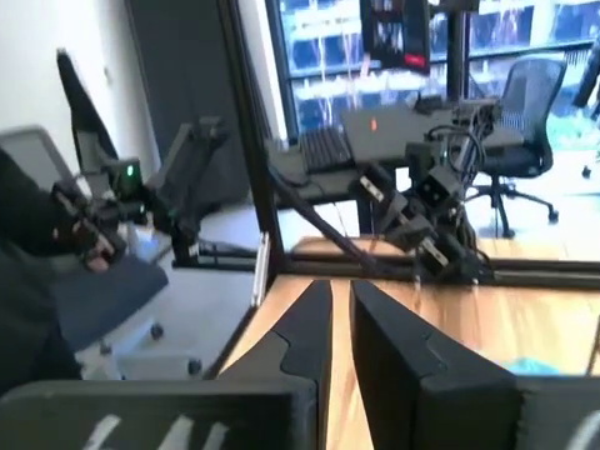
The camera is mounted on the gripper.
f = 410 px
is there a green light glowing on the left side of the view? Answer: yes, a small green light is glowing on the left.
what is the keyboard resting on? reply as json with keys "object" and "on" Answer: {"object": "keyboard", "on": "desk"}
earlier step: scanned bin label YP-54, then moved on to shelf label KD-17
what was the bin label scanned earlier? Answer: the bin label was YP-54.
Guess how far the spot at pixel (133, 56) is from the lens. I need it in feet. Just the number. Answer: 10.6
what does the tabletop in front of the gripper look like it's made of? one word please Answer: wood
